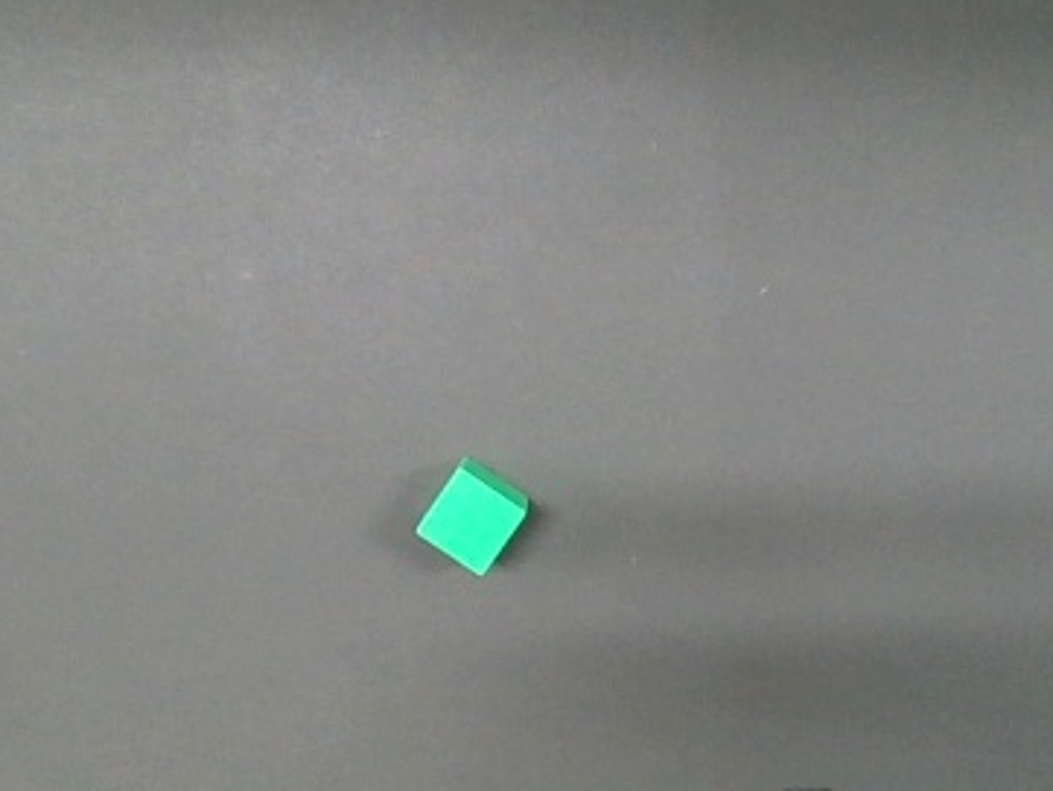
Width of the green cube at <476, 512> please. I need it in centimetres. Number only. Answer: 3.7
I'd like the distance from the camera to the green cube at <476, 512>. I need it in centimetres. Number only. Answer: 50.5
